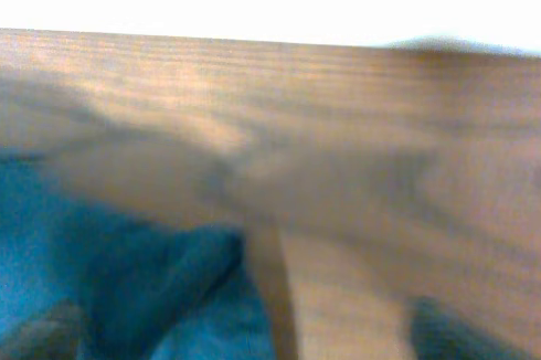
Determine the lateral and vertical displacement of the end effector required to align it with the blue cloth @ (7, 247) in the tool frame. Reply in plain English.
Move 5.2 in to the left and 1.4 in down.
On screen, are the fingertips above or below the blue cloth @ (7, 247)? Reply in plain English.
The fingertips appear below the blue cloth @ (7, 247) in the image.
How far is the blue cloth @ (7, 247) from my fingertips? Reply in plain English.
The blue cloth @ (7, 247) is 6.5 in away.
